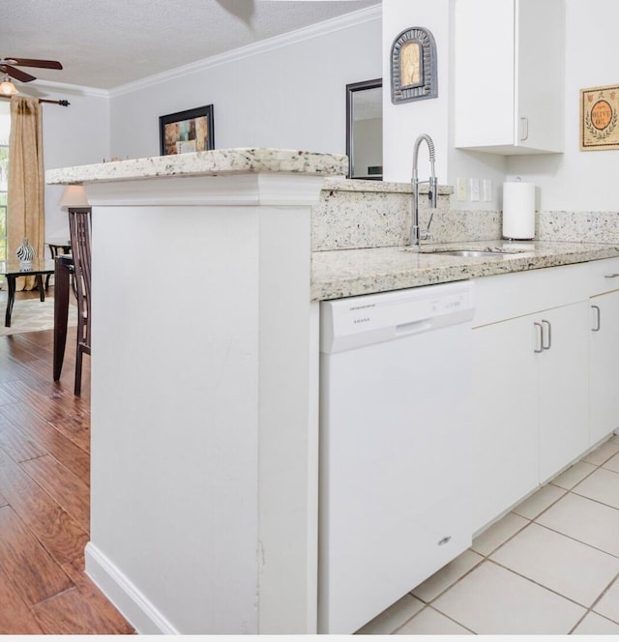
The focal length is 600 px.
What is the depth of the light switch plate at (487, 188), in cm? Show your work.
Opposite edges: (487, 179), (487, 202)
Physical size: about 10.8 cm
Apparent size = 202 - 179 = 23 px
Distance from the camera = focal length * physical size / apparent size = 600 * 10.8 / 23 = 281.7 cm
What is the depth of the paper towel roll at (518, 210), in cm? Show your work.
Opposite edges: (519, 180), (518, 240)
Physical size: about 27.2 cm
Apparent size = sqrt((519 - 518)^2 + (240 - 180)^2) = 60 px
Distance from the camera = focal length * physical size / apparent size = 600 * 27.2 / 60 = 272.0 cm
